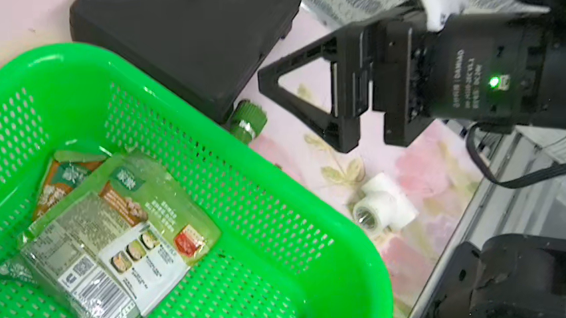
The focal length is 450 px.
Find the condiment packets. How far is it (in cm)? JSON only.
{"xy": [104, 255], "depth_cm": 39.4}
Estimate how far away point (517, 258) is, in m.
0.366
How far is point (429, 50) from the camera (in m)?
0.248
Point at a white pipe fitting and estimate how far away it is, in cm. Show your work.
Position in the image: (382, 207)
Opposite edges: (362, 184), (398, 230)
Apparent span = √((398 − 362)² + (230 − 184)²) = 58 px
Physical span ≈ 6.1 cm
Depth = focal length × physical span ÷ apparent span = 450 × 6.1 ÷ 58 = 47.3 cm
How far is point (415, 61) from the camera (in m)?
0.244
